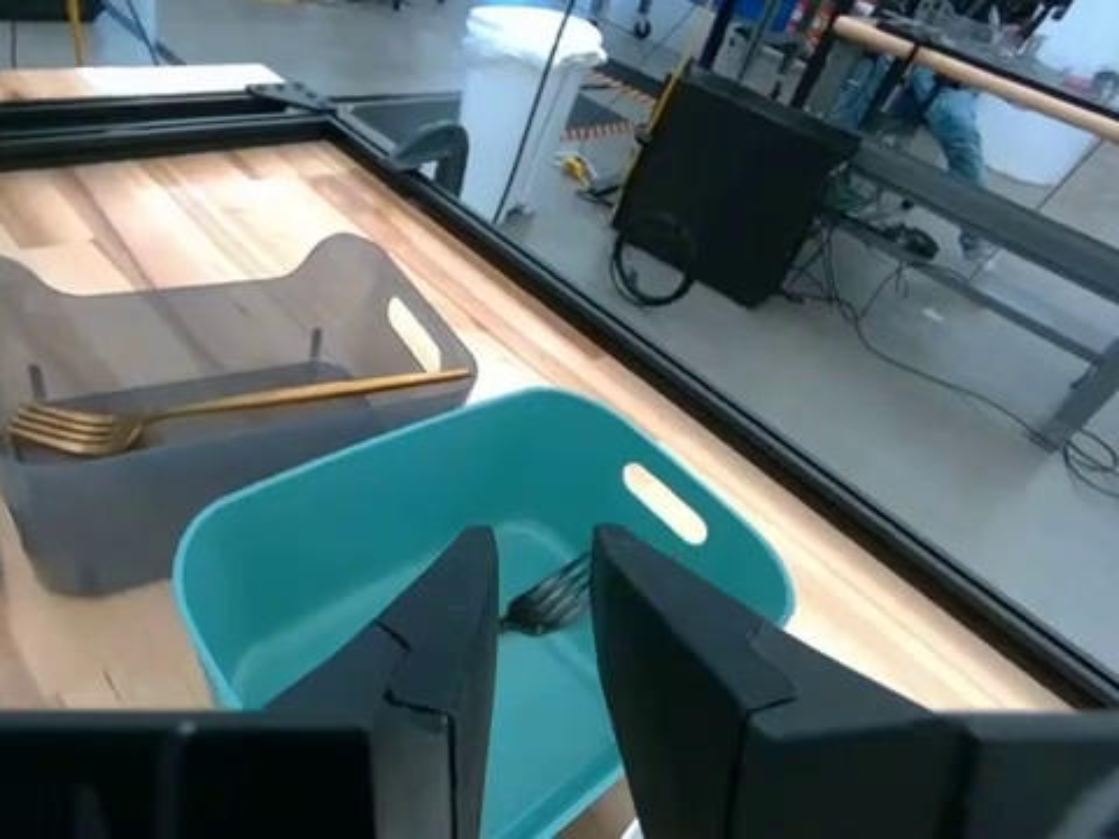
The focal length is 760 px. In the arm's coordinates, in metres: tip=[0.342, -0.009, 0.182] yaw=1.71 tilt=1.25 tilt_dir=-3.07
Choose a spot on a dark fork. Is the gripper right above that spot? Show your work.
Dark fork: at (551, 593)
Where the gripper would land: below the image
Error right in the image ≈ 0.061 m
Error up in the image ≈ 0.147 m
Image right, in the arm's axes = (cos(yaw), sin(yaw)) = (cos(1.71), sin(1.71)) = (-0.139, 0.990)
Image up, in the arm's axes = (-sin(yaw), cos(yaw)) = (-0.990, -0.139)
Move = error right * image right + error up * image up = 0.061 * (-0.139, 0.990) + 0.147 * (-0.990, -0.139) = (-0.154, 0.040) m
Goal = tip + move = (0.342, -0.009) + (-0.154, 0.040) = (0.188, 0.031) m
Distance to move = sqrt((-0.154)^2 + 0.040^2) = 0.159 m
Lined up (within 0.02 m)? 0.159 >= 0.02, so no
